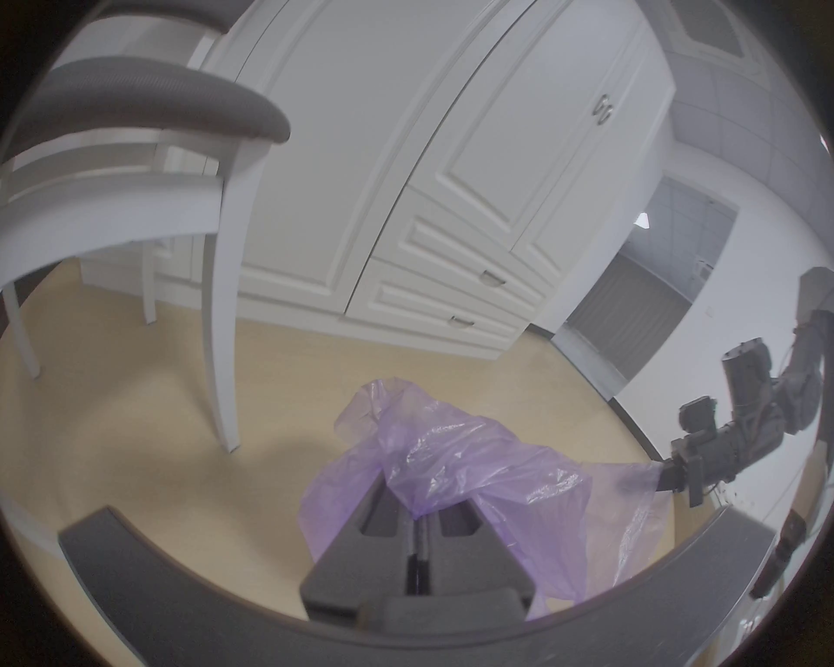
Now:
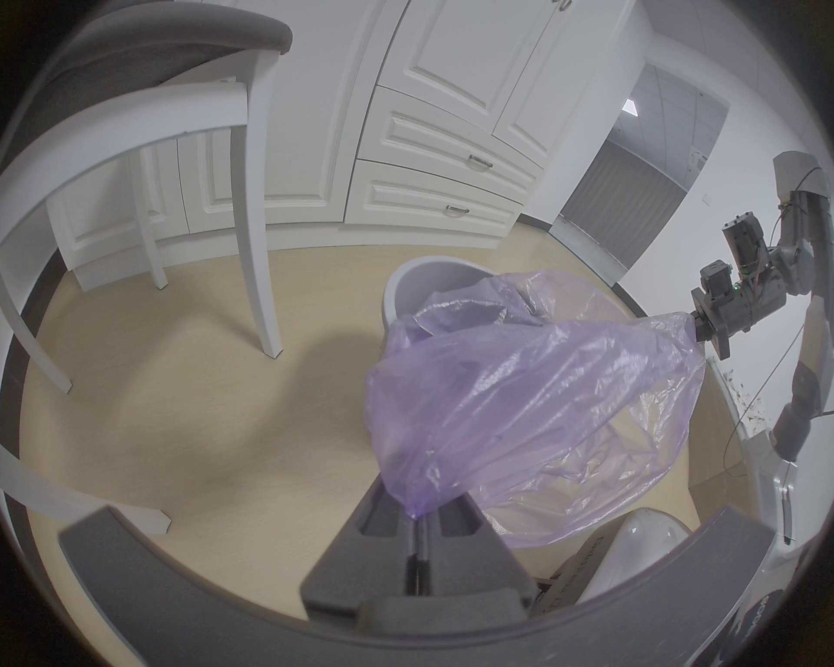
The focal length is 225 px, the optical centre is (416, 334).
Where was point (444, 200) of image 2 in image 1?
[450, 310]
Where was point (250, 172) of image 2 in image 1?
[217, 287]
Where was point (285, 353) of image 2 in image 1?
[241, 449]
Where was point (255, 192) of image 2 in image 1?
[221, 308]
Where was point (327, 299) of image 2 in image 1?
[303, 397]
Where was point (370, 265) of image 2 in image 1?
[361, 364]
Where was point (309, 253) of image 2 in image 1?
[302, 336]
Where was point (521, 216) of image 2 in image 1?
[526, 324]
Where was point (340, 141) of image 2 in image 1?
[357, 235]
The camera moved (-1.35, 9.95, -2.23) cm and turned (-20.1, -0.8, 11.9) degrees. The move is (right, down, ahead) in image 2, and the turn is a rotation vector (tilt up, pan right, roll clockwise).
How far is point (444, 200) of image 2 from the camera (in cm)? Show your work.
In image 1: (450, 310)
Lens distortion: too large to triangulate
Depth by eye ≈ 68.3 cm
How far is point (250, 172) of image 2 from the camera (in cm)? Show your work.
In image 1: (217, 287)
Lens distortion: too large to triangulate
Depth by eye ≈ 15.1 cm
